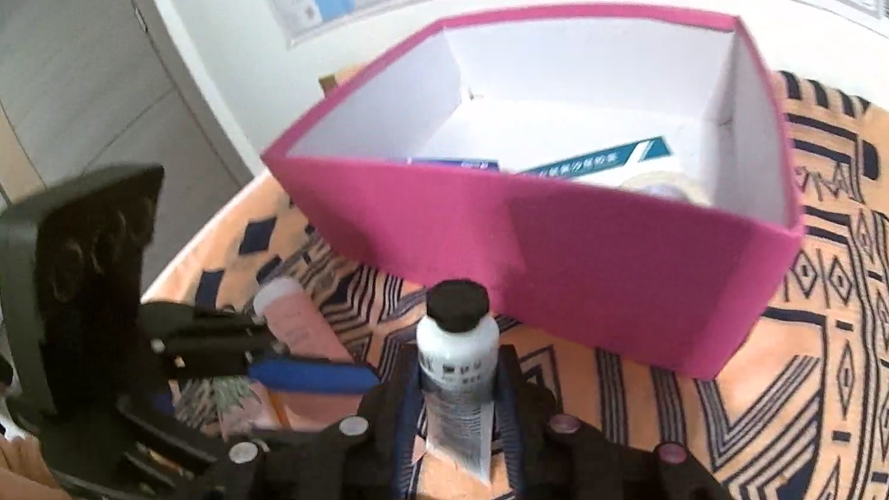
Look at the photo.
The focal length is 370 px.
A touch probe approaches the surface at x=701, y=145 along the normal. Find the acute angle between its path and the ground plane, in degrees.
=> 87
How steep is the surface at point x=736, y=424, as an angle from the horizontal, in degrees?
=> 0
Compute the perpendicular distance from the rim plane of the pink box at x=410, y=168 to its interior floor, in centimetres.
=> 9.9
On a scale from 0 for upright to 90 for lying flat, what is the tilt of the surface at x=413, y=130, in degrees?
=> 0
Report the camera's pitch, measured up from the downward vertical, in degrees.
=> 48
